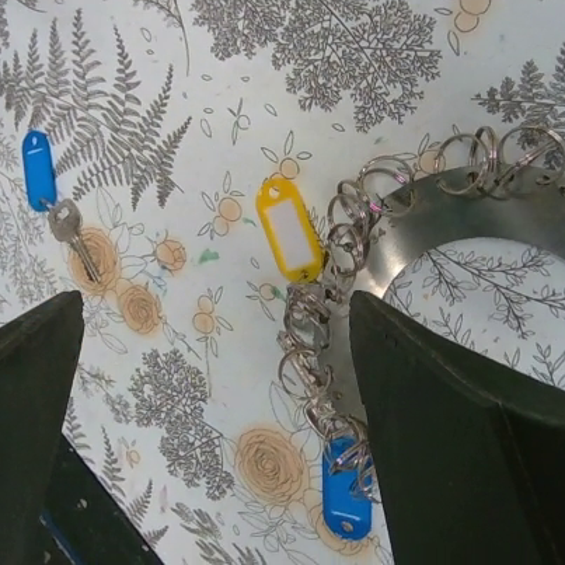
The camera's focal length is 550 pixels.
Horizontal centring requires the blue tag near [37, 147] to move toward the right.
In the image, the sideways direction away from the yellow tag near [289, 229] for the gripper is left.
